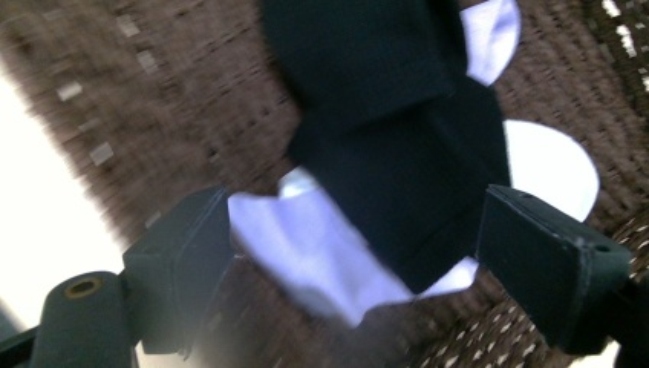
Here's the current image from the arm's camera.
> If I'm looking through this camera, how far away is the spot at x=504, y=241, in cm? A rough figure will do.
8 centimetres
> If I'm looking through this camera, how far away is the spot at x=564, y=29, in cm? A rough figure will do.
20 centimetres
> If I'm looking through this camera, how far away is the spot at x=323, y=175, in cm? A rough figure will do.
19 centimetres
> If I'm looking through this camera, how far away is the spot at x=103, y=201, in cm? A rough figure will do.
10 centimetres
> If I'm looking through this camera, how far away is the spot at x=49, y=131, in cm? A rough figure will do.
9 centimetres
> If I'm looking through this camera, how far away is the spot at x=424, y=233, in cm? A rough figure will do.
18 centimetres
